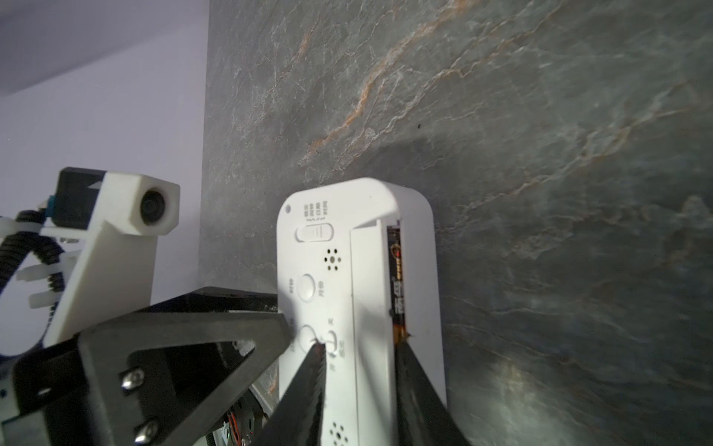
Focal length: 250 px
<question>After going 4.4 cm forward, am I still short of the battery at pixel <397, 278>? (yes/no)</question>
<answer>no</answer>
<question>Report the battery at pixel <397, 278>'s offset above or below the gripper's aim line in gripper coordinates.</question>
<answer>2.1 cm up</answer>
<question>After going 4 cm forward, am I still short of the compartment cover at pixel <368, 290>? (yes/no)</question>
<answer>no</answer>
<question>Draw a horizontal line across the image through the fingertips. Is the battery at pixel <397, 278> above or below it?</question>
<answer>above</answer>
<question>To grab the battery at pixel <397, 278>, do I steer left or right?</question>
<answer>right</answer>
